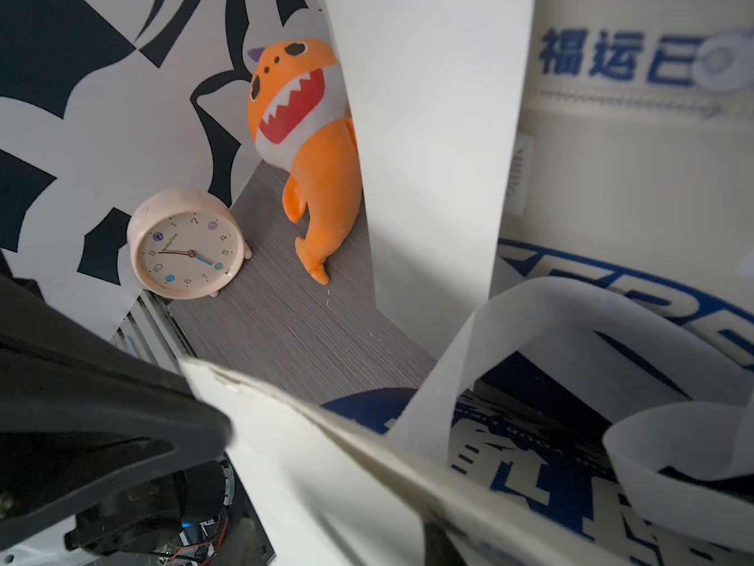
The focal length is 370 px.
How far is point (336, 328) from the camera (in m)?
0.393
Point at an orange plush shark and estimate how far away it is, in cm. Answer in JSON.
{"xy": [300, 122], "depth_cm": 36.7}
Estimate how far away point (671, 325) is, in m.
0.119
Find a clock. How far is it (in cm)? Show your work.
Pixel: (189, 251)
Edge pixels: (158, 193), (209, 295)
Size in pixels = √((209 − 158)² + (295 − 193)²) = 114 px
Real size ≈ 13.3 cm
Depth = focal length × real size ÷ size in pixels = 370 × 13.3 ÷ 114 = 43.2 cm
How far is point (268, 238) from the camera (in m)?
0.474
